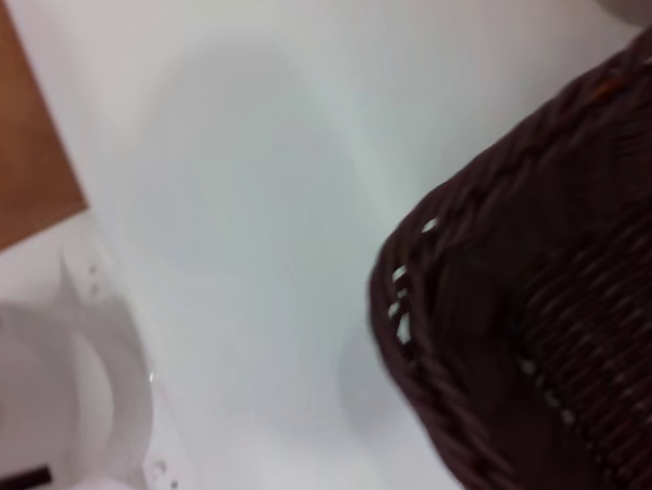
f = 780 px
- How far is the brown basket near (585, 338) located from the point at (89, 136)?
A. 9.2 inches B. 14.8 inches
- A. 9.2 inches
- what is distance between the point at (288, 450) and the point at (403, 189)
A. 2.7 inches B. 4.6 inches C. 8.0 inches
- B. 4.6 inches
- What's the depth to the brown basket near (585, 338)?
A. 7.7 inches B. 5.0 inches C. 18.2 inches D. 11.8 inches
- D. 11.8 inches
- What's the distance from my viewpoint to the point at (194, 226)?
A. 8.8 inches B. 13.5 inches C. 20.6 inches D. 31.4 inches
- B. 13.5 inches
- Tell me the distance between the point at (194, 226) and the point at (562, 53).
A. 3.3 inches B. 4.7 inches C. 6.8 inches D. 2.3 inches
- C. 6.8 inches
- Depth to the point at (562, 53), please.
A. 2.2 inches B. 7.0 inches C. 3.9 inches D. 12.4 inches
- D. 12.4 inches
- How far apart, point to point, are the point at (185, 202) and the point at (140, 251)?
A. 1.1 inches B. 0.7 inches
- A. 1.1 inches
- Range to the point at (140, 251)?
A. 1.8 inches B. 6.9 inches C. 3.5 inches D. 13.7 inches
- D. 13.7 inches
